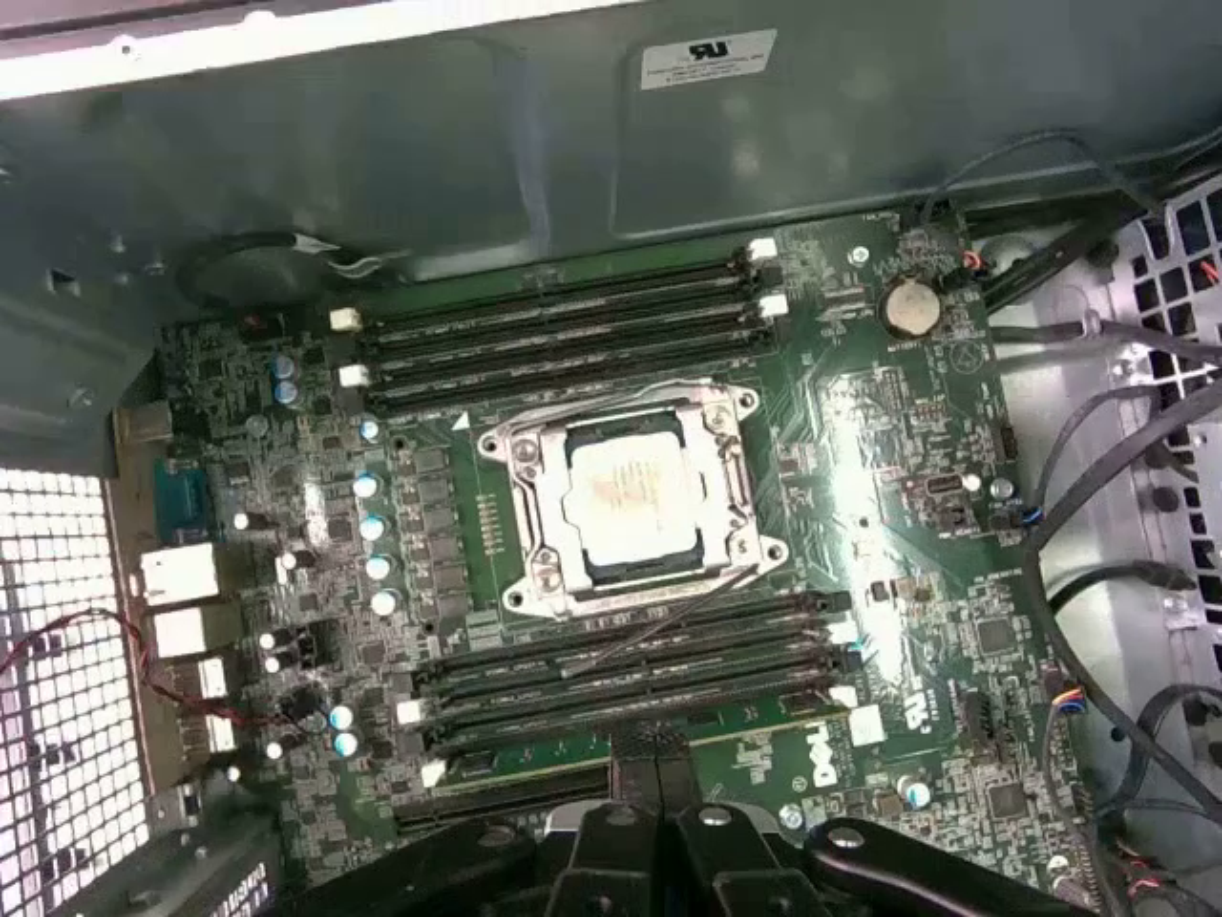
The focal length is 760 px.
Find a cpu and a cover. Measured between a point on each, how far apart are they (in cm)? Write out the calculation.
Cpu: at (631, 493), depth ≈ 27.1 cm
Cover: at (550, 545), depth ≈ 27.1 cm
Difference in the image plane ≈ 3.4 cm
Depth difference = 27.1 − 27.1 = 0.0 cm
Total distance = √(difference in the image plane² + depth difference²) = √(3.4² + 0.0²) = 3.4 cm
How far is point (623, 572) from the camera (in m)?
0.268
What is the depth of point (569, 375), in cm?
28.0
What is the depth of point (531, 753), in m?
0.264
